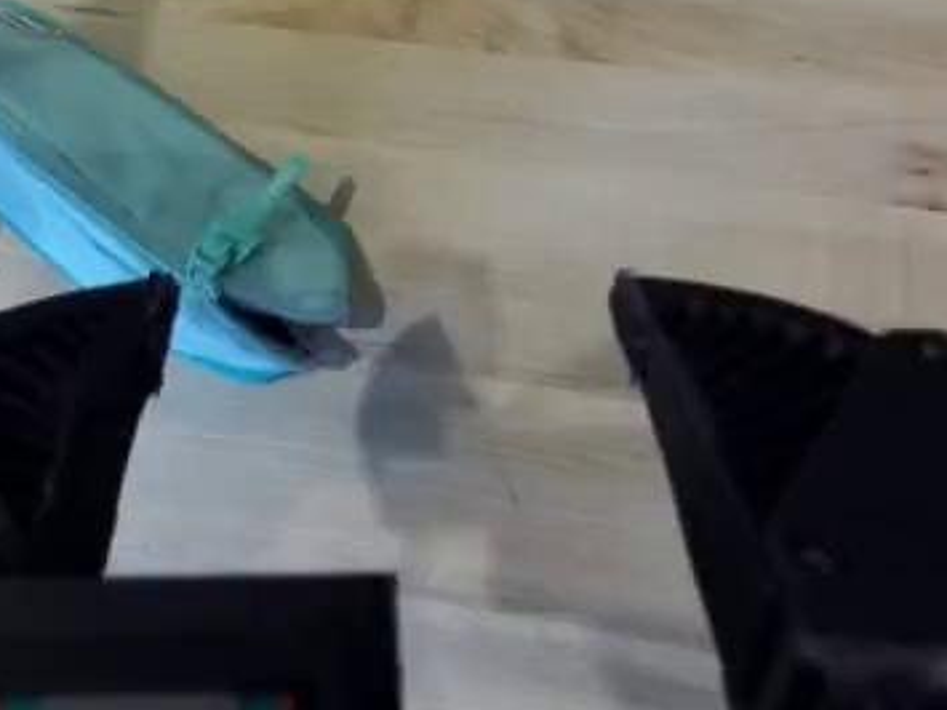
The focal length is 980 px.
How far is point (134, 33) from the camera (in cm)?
44.8
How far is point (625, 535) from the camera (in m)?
0.381
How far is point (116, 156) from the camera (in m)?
0.350
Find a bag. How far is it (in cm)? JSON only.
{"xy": [97, 177], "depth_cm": 33.6}
